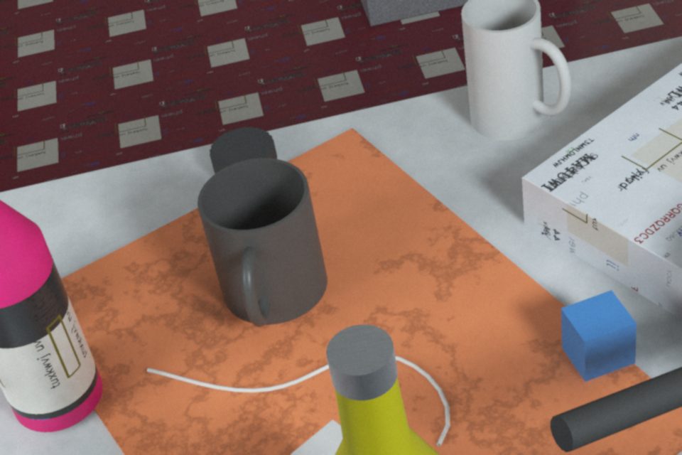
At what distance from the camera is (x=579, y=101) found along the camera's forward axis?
3.786ft

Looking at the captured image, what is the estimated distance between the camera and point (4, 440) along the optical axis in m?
0.950

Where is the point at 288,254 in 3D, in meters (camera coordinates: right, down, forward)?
(-0.039, 0.021, 0.955)

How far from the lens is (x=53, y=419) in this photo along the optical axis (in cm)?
93.7

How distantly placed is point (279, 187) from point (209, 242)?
0.078m

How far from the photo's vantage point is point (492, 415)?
90.0 cm

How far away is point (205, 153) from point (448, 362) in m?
0.353

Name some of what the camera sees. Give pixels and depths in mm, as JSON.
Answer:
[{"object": "block", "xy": [598, 335], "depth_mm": 885}]

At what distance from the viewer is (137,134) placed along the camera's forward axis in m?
2.489

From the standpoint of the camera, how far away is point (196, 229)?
109.3 centimetres

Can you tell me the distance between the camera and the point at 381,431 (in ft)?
1.883

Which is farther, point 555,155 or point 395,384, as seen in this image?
point 555,155

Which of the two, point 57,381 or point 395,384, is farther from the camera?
point 57,381

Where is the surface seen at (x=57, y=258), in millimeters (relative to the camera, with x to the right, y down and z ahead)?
(-245, 27, 1094)

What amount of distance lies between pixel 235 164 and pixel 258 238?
83 millimetres

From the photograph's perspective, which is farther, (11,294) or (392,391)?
(11,294)

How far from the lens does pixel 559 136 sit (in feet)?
3.680

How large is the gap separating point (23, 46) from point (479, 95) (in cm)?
189.0
